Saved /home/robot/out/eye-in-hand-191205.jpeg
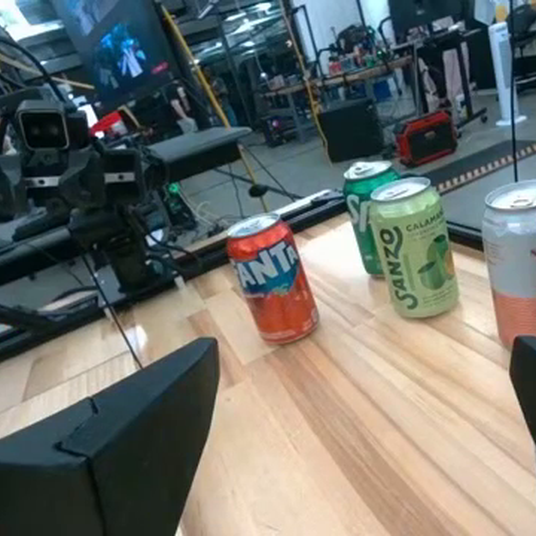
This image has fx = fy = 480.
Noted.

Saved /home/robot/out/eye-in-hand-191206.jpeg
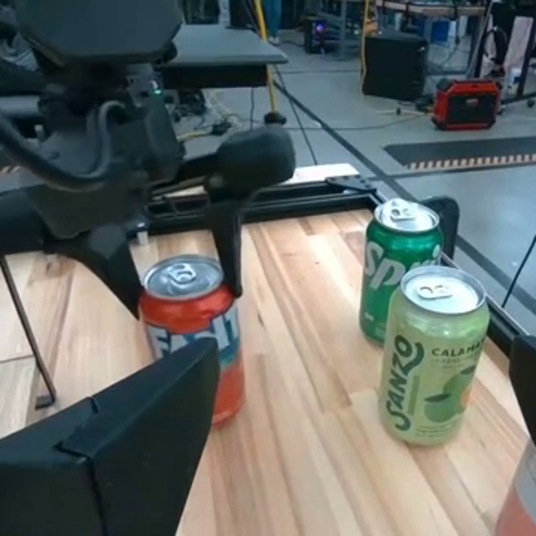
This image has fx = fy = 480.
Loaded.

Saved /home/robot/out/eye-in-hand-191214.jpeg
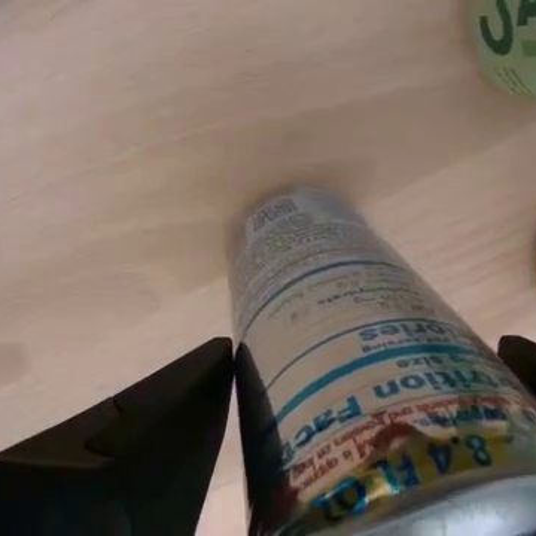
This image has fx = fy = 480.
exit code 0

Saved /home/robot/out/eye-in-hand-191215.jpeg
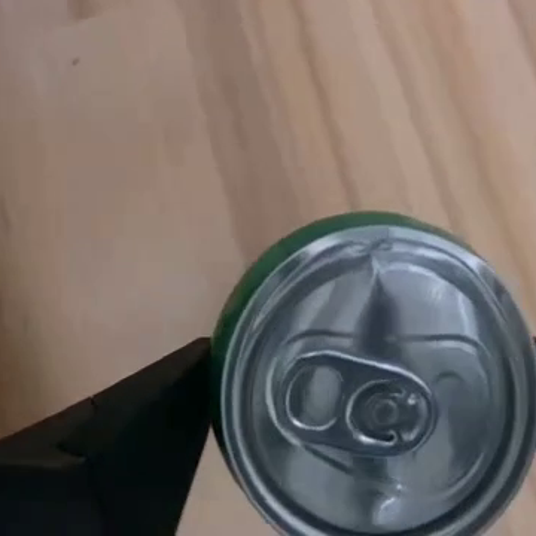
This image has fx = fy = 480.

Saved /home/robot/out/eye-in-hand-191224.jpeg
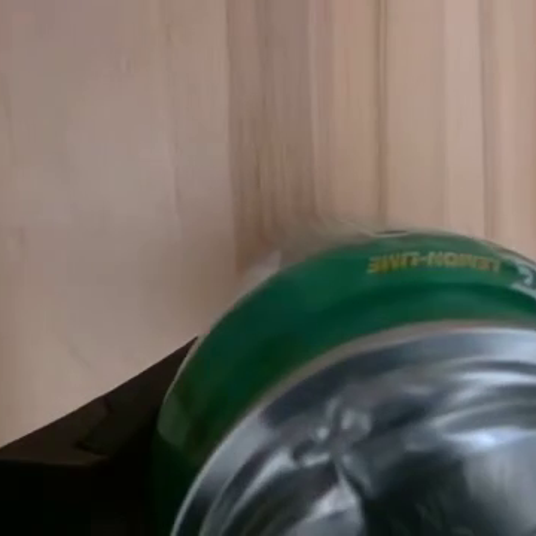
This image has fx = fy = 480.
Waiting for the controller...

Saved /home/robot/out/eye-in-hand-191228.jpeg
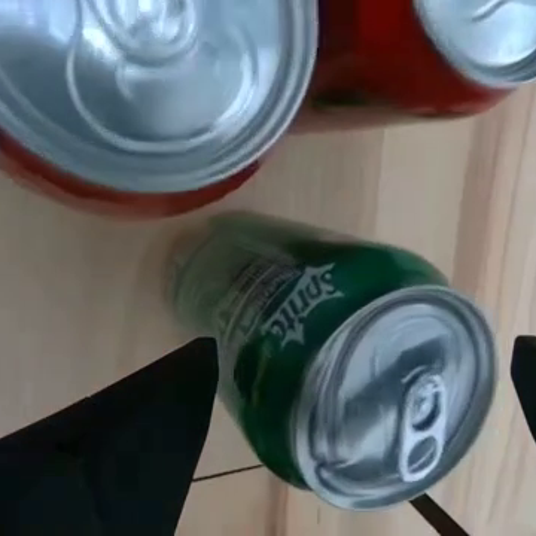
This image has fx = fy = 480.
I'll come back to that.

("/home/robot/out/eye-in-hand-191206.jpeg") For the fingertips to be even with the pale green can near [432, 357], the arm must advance 7 inches.
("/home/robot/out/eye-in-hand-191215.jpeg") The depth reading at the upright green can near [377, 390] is 3 inches.
